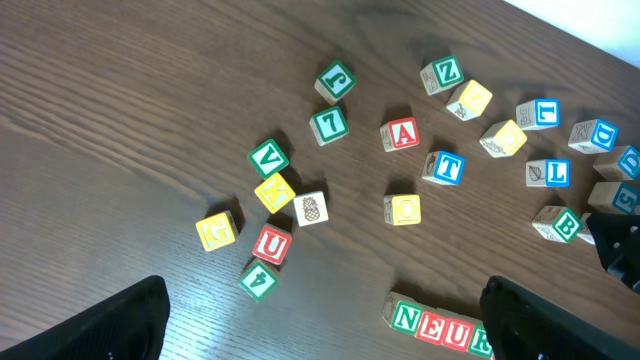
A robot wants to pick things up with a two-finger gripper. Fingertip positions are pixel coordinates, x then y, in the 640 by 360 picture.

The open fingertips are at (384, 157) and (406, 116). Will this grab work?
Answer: Yes

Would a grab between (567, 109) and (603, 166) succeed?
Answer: No

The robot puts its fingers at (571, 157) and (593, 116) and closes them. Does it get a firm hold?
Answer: Yes

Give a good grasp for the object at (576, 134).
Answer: [[575, 120], [590, 159]]

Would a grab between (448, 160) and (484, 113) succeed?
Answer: No

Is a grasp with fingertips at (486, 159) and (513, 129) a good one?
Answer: Yes

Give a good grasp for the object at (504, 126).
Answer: [[478, 163], [512, 116]]

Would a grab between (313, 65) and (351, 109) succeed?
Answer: Yes

